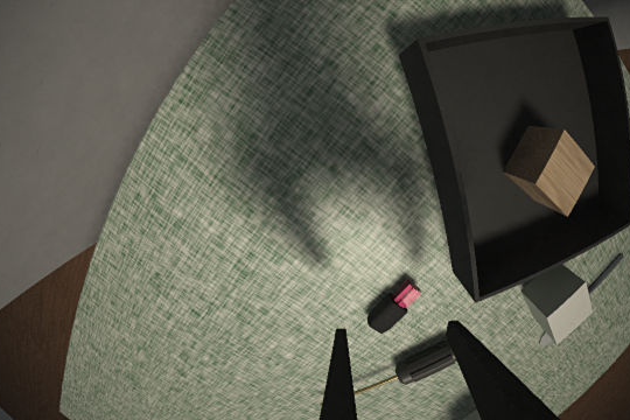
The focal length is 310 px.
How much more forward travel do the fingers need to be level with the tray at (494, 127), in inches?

1.7

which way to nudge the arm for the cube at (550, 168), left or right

right

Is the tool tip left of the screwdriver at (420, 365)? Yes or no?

yes

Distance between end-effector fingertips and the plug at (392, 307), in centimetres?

3.6

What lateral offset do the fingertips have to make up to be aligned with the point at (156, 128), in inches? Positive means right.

-5.6

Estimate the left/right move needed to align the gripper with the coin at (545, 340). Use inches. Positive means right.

6.4

